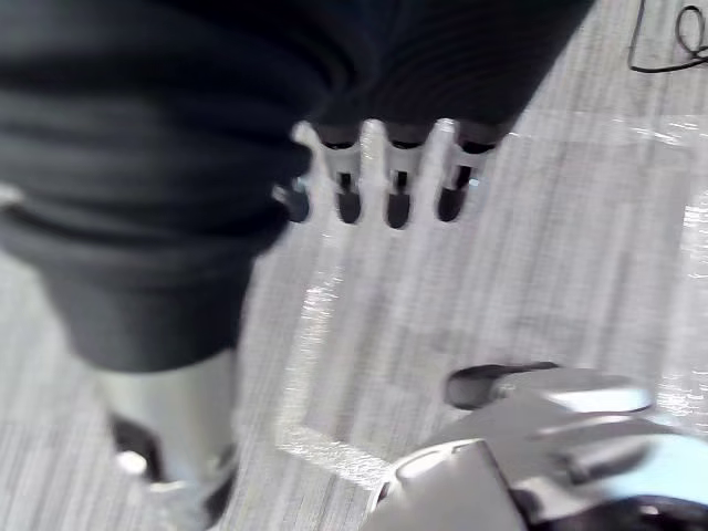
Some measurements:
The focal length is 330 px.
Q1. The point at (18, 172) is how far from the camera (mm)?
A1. Roughly 53 millimeters from the viewpoint.

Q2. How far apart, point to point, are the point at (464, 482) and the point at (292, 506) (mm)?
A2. About 562 millimeters.

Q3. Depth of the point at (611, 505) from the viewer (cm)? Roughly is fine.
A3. It's 16 centimeters away.

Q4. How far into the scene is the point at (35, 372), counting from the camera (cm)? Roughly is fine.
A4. Estimated at 79 centimeters.

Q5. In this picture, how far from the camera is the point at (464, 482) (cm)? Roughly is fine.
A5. It's 17 centimeters away.

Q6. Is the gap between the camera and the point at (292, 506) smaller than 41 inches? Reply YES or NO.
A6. YES

